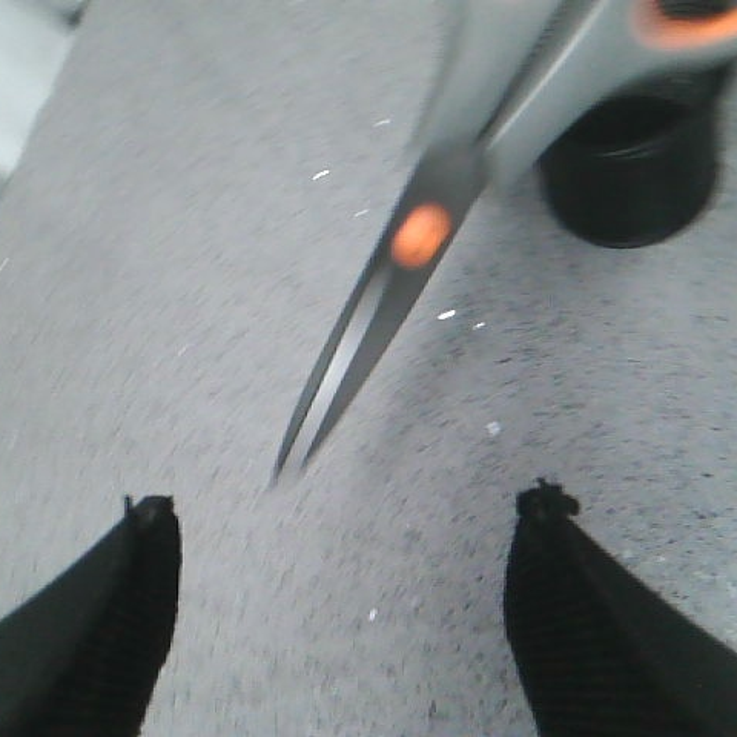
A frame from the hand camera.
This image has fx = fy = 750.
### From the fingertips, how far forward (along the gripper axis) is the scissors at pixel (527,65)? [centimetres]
5.5 centimetres.

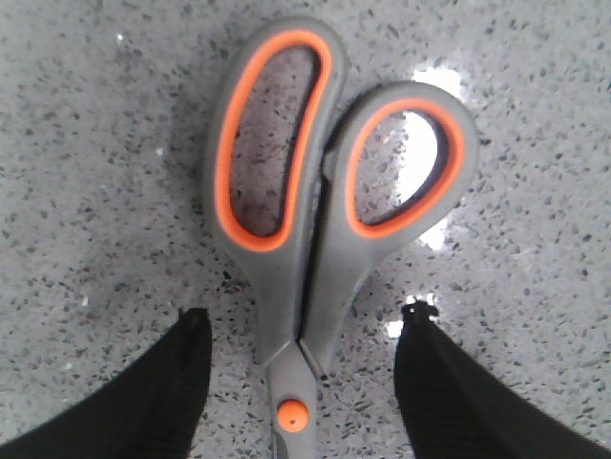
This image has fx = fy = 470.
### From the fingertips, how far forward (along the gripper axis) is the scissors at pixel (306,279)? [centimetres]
3.4 centimetres.

